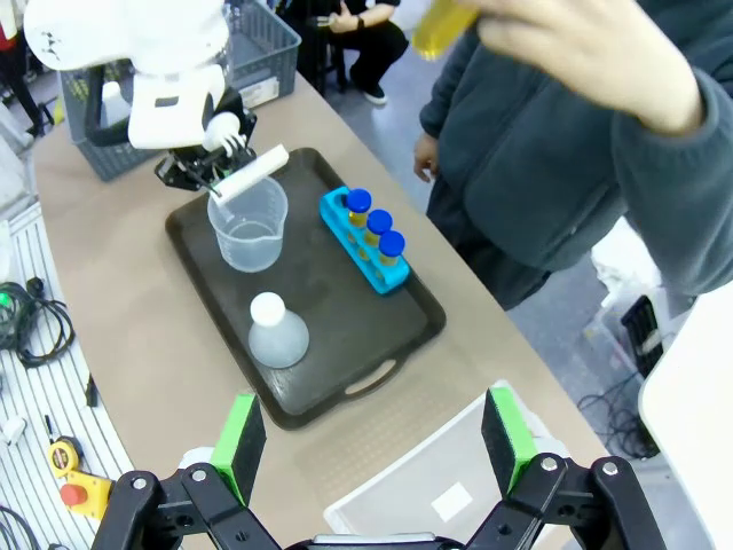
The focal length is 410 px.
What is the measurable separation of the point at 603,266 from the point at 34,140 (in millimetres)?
3060

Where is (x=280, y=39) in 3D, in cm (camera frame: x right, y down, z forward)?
(-17.4, -48.4, 71.9)

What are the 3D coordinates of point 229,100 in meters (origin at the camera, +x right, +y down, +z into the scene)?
(-0.124, -0.164, 0.336)

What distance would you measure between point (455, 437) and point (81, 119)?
0.919m

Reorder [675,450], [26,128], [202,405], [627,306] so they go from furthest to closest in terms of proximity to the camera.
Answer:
[26,128] → [627,306] → [675,450] → [202,405]

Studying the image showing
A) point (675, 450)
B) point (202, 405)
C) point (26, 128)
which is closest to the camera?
point (202, 405)

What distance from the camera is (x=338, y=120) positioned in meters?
0.759

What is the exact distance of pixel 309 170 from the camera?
0.700 m

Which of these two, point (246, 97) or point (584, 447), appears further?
point (246, 97)

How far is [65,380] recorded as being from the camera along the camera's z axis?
63.3 cm

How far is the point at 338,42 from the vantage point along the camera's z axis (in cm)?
170.1

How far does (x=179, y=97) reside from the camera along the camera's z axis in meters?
0.287

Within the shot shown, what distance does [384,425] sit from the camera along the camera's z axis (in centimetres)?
55.0

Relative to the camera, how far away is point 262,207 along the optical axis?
0.548m

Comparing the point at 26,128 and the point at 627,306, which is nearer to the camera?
the point at 627,306

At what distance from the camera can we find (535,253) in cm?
64.3

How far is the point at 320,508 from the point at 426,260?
404 millimetres

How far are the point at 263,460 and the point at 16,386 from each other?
580 millimetres

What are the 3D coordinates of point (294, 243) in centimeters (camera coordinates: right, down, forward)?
(-11.3, -6.1, 64.0)

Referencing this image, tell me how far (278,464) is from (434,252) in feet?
1.312

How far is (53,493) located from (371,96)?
207.1 cm

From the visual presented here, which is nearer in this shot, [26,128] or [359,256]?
[359,256]

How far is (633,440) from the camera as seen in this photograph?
4.737 feet
